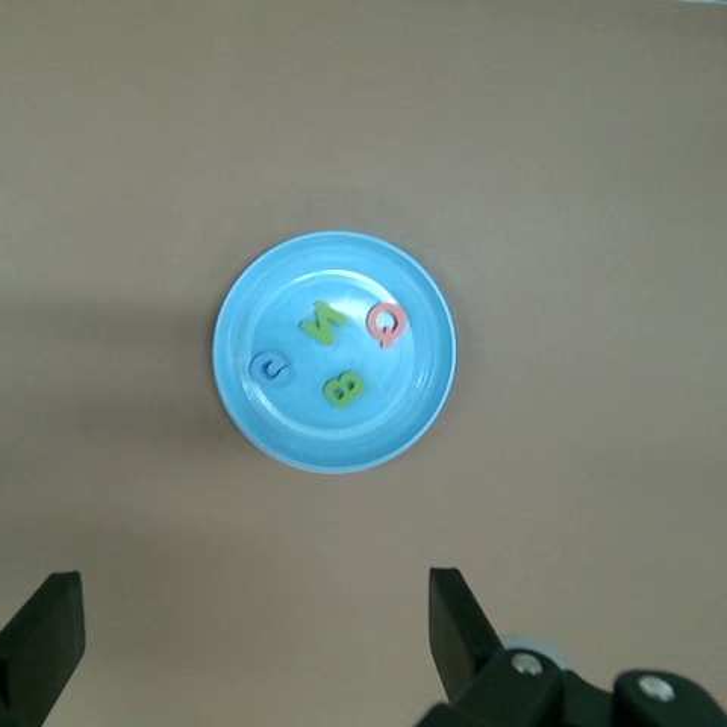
Looking down the gripper's axis, how far ahead of the tips is the blue plate at column 259, row 441?
13.0 in.

